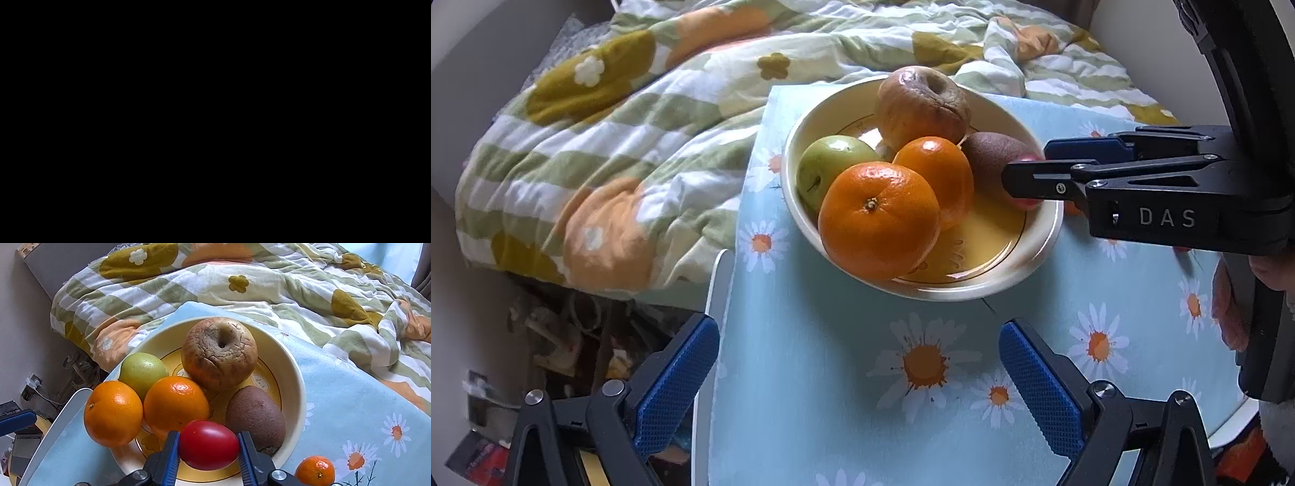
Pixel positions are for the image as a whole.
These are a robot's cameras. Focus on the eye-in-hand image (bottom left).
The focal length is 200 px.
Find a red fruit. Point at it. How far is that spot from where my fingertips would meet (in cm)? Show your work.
Where the fingertips would meet: at (209, 442), depth ≈ 12.9 cm
Red fruit: at (208, 448), depth ≈ 10.6 cm
Ahead = object depth - fingertip depth = 10.6 - 12.9 = -2.3 cm
Right of the fingertips ≈ 0.0 cm
Down from the fingertips ≈ -0.3 cm
Distance = sqrt(ahead^2 + right^2 + down^2) = sqrt((-2.3)^2 + 0.0^2 + (-0.3)^2) = 2.3 cm
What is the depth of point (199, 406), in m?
0.163
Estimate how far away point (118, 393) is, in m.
0.149
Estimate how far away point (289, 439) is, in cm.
14.7
